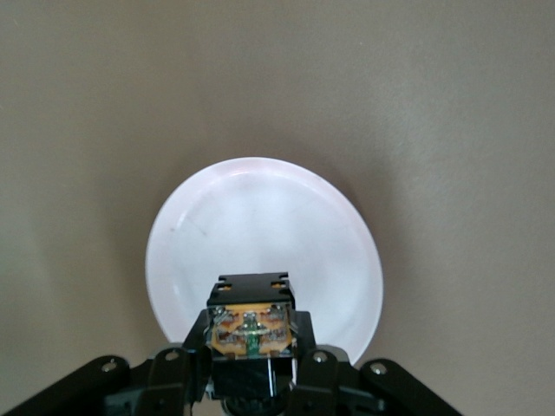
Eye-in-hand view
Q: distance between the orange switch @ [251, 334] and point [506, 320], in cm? 19.6 centimetres.
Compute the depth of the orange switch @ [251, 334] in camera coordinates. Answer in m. 0.127 metres.
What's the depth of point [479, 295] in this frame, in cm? 23.0 centimetres.
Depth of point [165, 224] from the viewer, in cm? 27.1 centimetres.
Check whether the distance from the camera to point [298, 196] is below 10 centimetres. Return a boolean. False
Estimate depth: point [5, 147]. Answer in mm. 319 millimetres.
